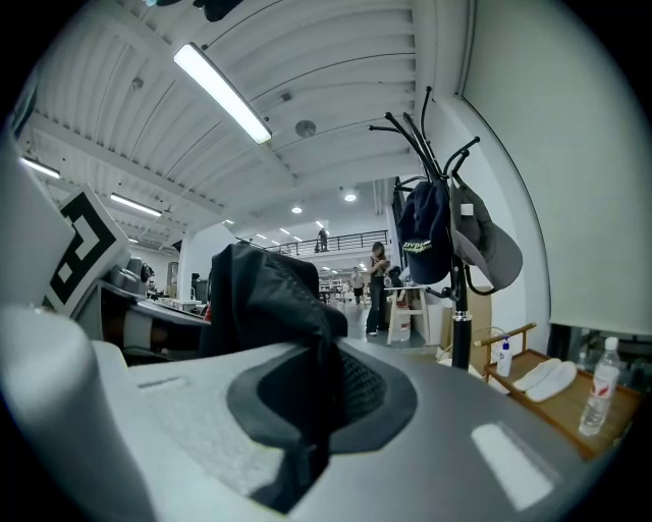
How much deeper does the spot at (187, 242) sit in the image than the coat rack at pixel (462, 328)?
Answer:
2.82 m
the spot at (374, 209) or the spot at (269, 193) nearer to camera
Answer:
the spot at (269, 193)
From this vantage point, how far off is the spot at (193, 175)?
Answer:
1.82 m
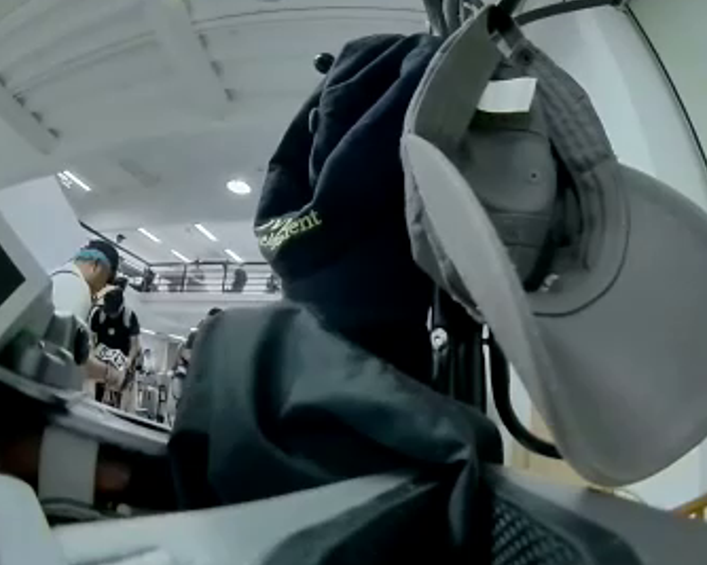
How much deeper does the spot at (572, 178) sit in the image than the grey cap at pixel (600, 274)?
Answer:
0.04 m
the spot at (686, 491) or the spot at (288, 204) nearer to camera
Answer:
the spot at (288, 204)
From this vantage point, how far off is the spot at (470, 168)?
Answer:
0.15 m
